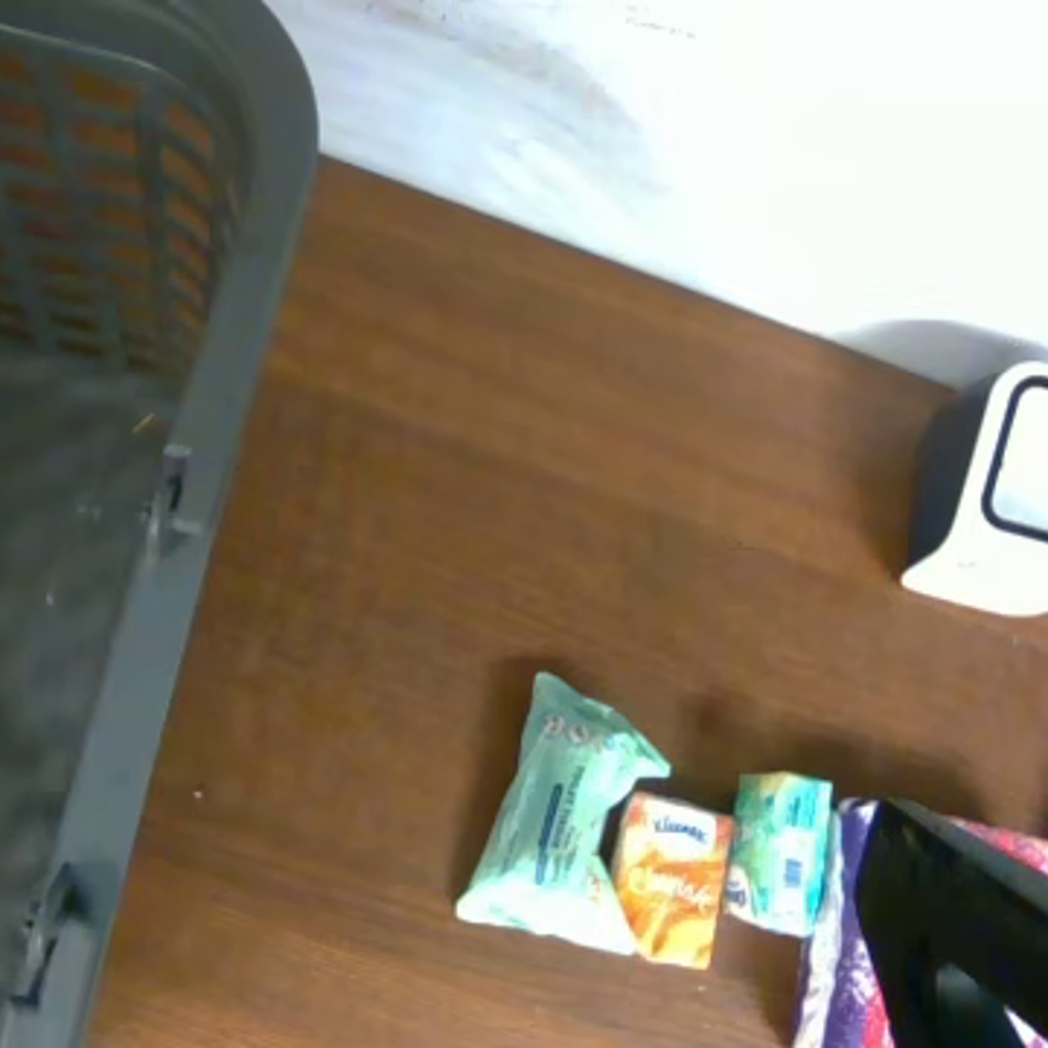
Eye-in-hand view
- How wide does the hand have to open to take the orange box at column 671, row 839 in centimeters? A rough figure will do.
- Best guess: 6 centimetres.
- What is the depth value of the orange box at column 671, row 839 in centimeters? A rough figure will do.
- Roughly 48 centimetres from the viewpoint.
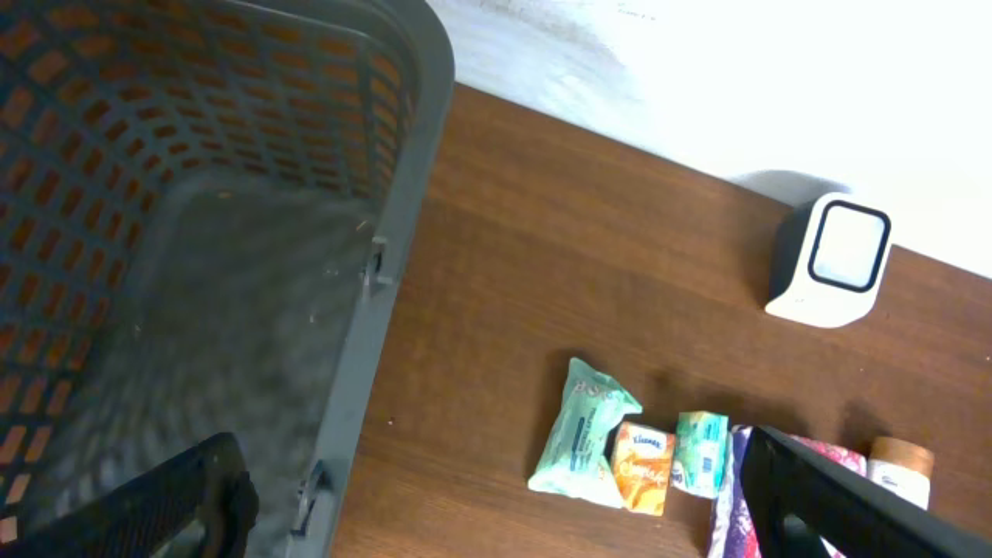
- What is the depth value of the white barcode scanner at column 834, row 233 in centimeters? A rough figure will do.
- Roughly 50 centimetres from the viewpoint.
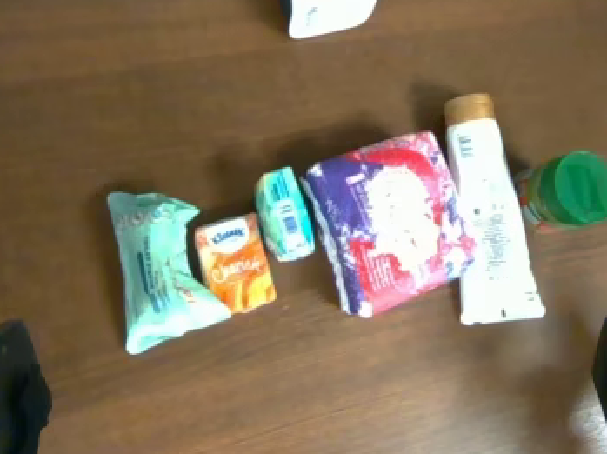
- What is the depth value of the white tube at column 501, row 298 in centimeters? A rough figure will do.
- Roughly 52 centimetres from the viewpoint.
